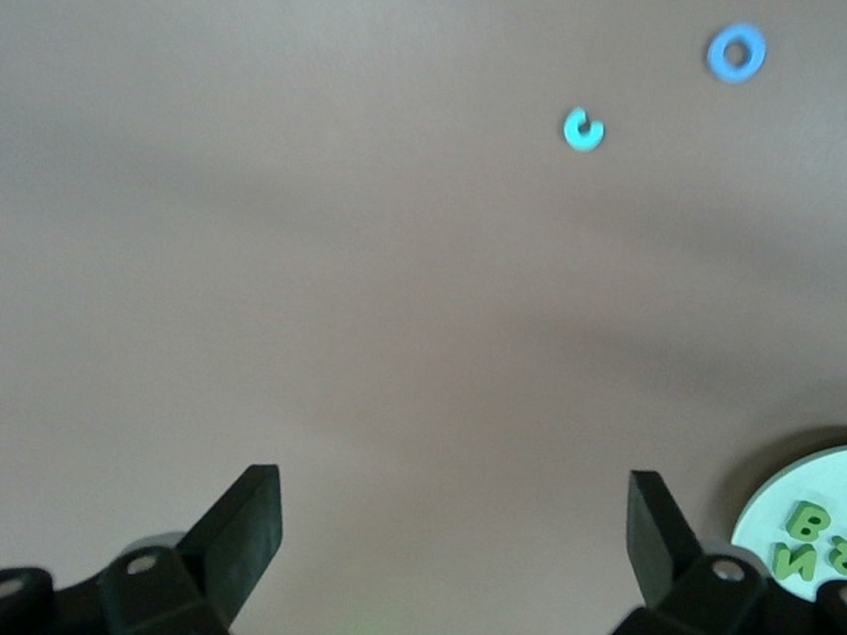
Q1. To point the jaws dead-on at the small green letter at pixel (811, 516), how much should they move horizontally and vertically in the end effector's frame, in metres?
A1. Right: 0.259 meters, then down: 0.151 meters.

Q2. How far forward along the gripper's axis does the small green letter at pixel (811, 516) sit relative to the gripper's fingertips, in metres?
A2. 0.282 meters.

